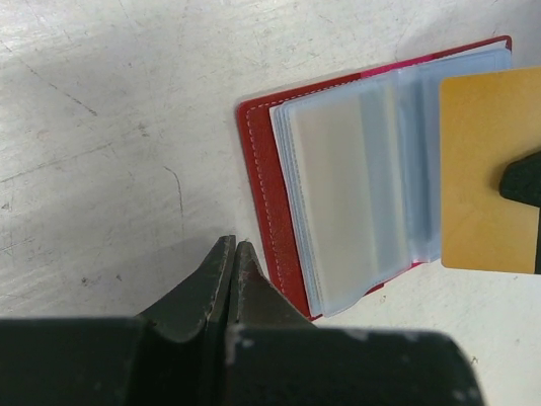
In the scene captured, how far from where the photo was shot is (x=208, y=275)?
0.104 meters

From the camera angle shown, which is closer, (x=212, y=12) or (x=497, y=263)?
(x=212, y=12)

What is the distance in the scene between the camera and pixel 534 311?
28.8 cm

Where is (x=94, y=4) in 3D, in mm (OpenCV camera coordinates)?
(-55, -62, 120)

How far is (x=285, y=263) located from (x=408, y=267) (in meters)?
0.077

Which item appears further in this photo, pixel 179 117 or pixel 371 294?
pixel 371 294

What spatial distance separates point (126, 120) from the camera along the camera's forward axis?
0.131m

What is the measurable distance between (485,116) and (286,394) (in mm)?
157

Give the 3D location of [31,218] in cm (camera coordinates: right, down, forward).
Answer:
(-7.7, 0.5, 12.3)

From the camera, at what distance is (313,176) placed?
169mm

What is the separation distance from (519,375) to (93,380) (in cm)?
34.9

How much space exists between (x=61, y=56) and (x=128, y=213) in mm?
54

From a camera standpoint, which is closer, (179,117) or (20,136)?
(20,136)

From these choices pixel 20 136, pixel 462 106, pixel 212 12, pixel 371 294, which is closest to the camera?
pixel 20 136

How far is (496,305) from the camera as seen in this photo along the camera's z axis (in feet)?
0.864

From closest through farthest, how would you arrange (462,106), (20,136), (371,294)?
1. (20,136)
2. (462,106)
3. (371,294)

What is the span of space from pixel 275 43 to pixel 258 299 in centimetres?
10.4

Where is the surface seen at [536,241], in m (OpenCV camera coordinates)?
(0.107, 0.016, 0.165)

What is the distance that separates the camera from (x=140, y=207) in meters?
0.140

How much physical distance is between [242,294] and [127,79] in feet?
0.272

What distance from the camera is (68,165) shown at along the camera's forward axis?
0.412 feet

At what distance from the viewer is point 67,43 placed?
0.388ft

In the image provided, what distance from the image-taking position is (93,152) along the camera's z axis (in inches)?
5.05
